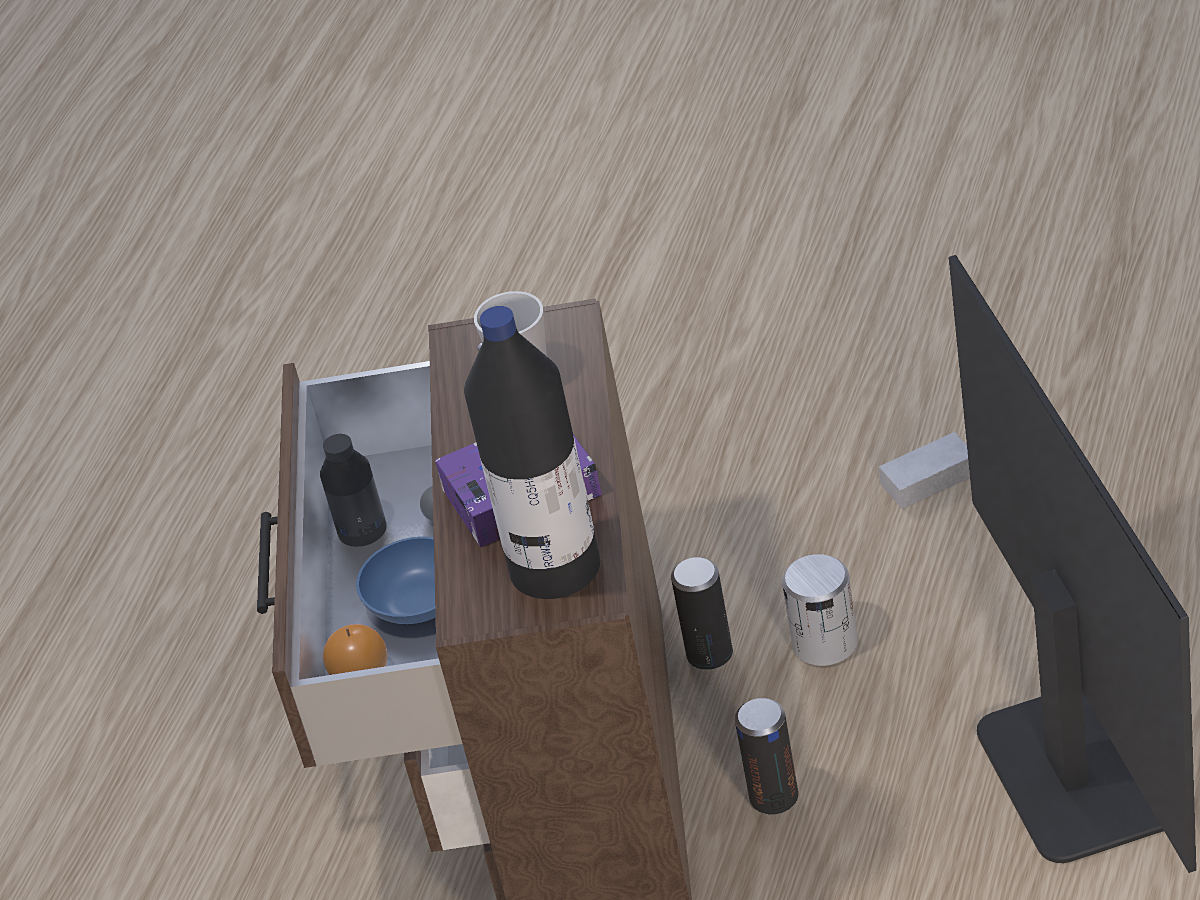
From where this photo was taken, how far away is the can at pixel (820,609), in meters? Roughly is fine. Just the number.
3.2

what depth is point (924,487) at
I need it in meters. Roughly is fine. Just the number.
3.4

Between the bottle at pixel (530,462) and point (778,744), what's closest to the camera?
bottle at pixel (530,462)

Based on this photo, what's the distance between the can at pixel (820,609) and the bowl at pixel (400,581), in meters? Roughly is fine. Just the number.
0.5

